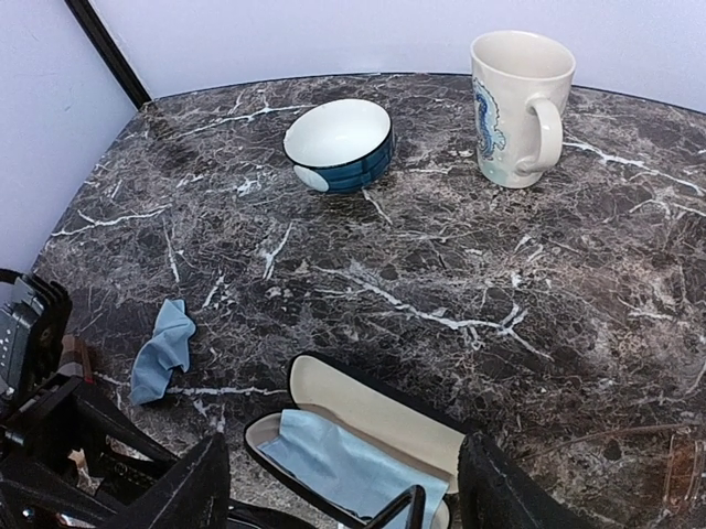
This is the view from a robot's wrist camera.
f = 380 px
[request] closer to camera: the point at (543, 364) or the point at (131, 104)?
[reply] The point at (543, 364).
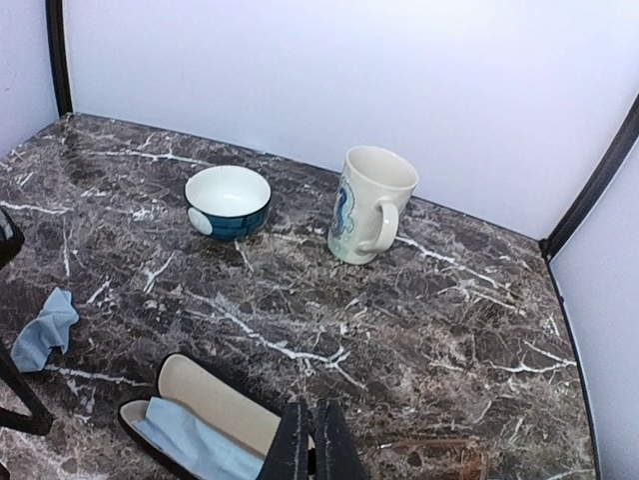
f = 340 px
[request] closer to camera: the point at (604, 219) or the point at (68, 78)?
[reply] The point at (604, 219).
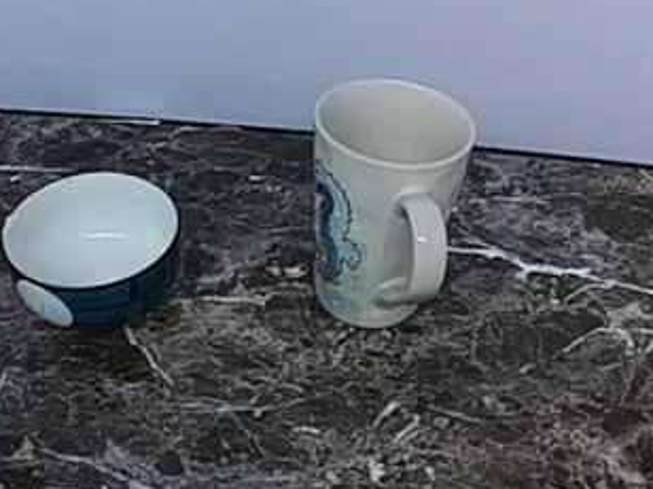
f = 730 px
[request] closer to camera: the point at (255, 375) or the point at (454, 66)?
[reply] The point at (255, 375).
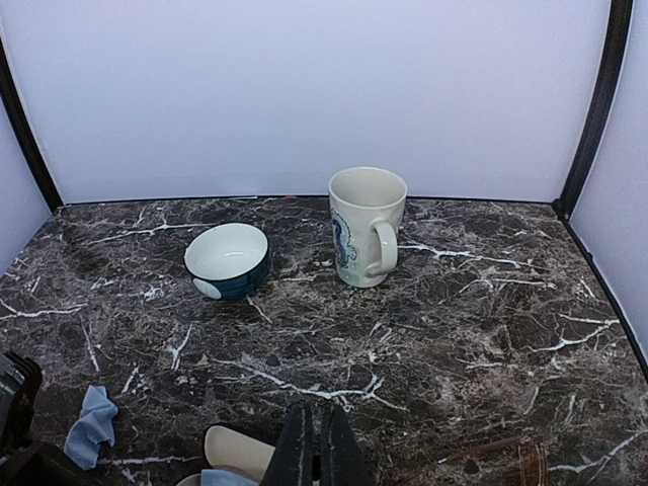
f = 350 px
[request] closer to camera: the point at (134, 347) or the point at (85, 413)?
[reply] The point at (85, 413).
